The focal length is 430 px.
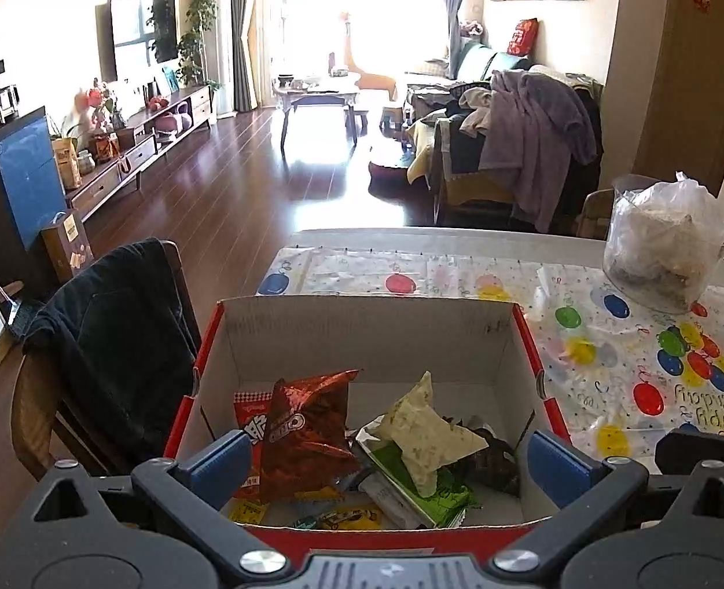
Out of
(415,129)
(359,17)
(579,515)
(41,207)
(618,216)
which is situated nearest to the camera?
(579,515)

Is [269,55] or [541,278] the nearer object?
[541,278]

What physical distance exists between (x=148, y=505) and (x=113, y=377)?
22.31 inches

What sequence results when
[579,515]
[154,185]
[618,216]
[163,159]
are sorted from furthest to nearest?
[163,159]
[154,185]
[618,216]
[579,515]

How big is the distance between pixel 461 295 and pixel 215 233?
79.25 inches

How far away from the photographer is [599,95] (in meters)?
1.833

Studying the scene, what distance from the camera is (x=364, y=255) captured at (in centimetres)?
64.7

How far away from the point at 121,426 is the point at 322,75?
3737 millimetres

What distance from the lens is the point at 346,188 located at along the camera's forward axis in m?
2.753

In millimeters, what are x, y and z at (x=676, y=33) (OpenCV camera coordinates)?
(1595, -1431, 1508)

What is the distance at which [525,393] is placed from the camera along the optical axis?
33.9cm

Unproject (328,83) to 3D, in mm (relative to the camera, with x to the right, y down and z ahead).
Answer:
(-308, -1812, 3407)

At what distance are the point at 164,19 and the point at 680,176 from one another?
419.3cm

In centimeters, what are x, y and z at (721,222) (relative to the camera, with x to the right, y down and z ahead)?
(53.7, -12.3, 48.1)

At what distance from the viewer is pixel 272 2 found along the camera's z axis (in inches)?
152.25

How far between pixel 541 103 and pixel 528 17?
5.419 ft

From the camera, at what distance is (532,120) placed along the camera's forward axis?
1763 mm

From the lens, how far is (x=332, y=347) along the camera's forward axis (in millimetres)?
418

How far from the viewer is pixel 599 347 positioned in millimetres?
486

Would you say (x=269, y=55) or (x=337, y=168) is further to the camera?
(x=269, y=55)

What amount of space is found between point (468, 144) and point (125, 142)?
2.262 meters

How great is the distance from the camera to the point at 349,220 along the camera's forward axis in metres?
2.396

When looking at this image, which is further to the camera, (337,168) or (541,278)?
(337,168)
